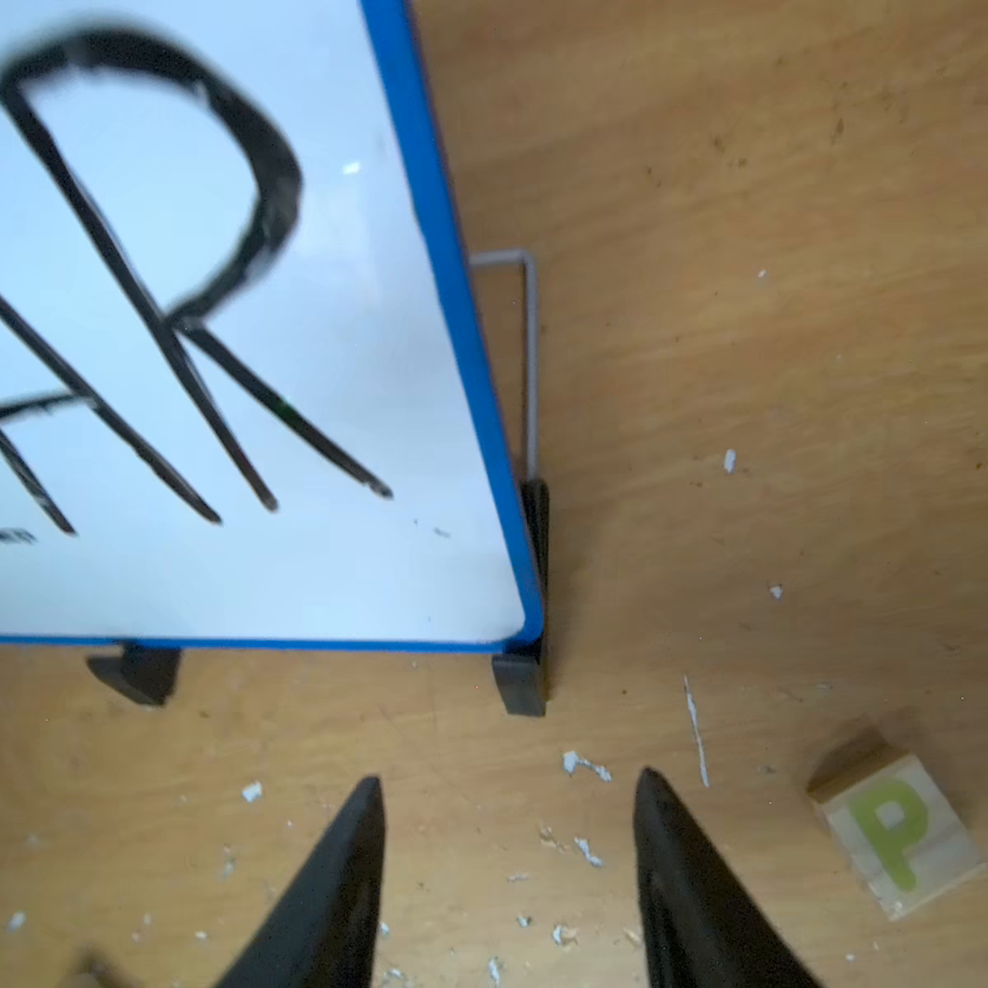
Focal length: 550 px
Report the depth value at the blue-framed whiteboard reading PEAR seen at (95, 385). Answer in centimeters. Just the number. 12.5
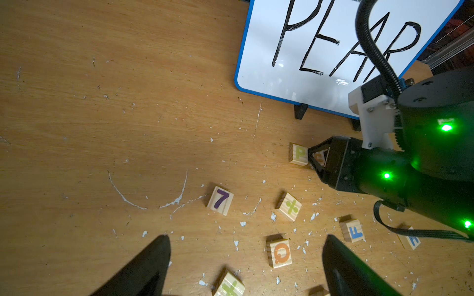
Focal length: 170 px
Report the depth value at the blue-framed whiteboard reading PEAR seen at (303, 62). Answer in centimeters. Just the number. 28.0
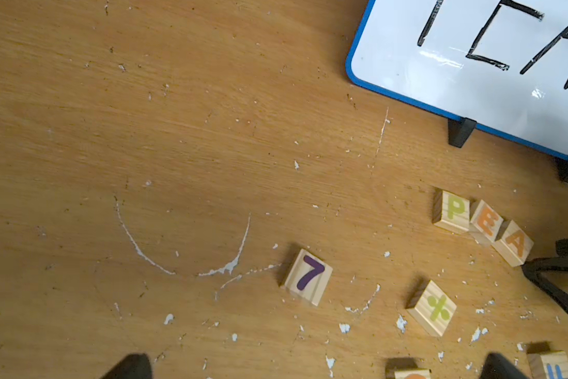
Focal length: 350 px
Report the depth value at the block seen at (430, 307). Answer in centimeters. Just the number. 28.4
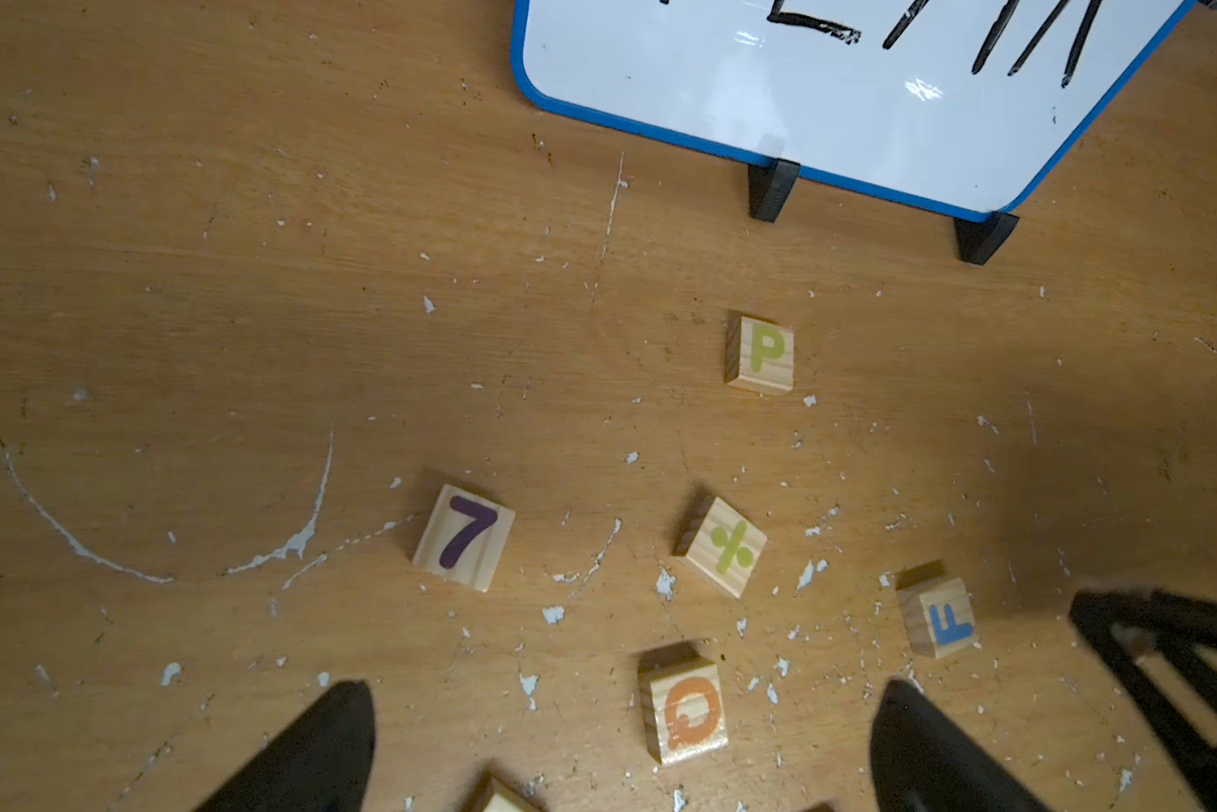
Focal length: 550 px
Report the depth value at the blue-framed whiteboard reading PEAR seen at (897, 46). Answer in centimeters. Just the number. 25.5
